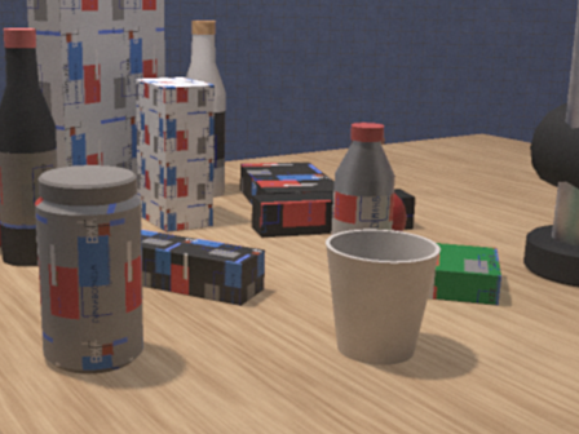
### What's the distance to the box at pixel [467, 274] from the camera position? Tell me briefly.
762 mm from the camera.

### In this picture, how far from the camera is the spot at [191, 138]? Tell me briefly.
Looks like 944 mm.

### How far is the spot at [354, 301] located from the bottle at pixel [22, 147]? Tell me briefly.
Just about 372 mm.

### I want to know how far the bottle at pixel [22, 147] is from the camera. Tell me briefly.
It's 790 mm away.

### How much distance separates the camera from the spot at [122, 89]? Tell me briefly.
The camera is 1010 mm from the spot at [122, 89].

### How much farther from the camera is the spot at [544, 230] than the spot at [410, 398]? Tell me briefly.
303 mm farther.

